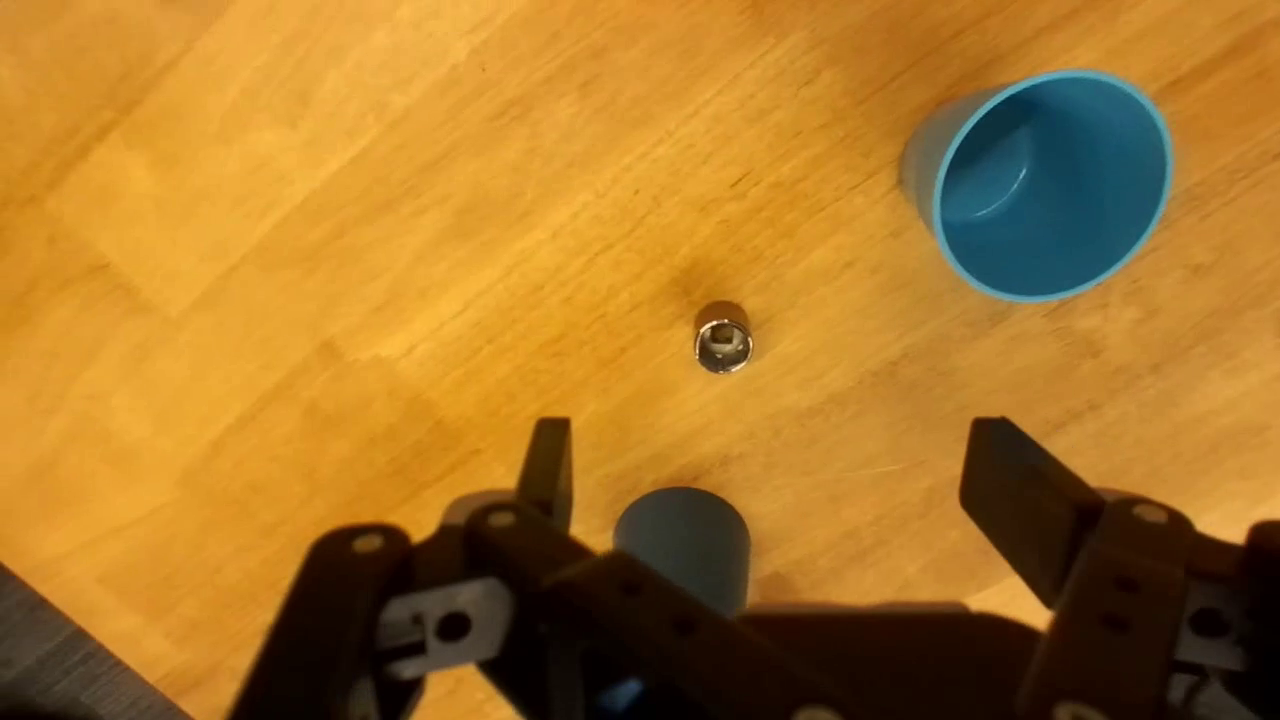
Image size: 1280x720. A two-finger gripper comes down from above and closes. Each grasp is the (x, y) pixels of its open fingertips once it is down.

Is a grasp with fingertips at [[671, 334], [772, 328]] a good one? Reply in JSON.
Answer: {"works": true}

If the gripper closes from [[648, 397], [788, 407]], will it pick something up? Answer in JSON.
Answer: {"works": false, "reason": "misses"}

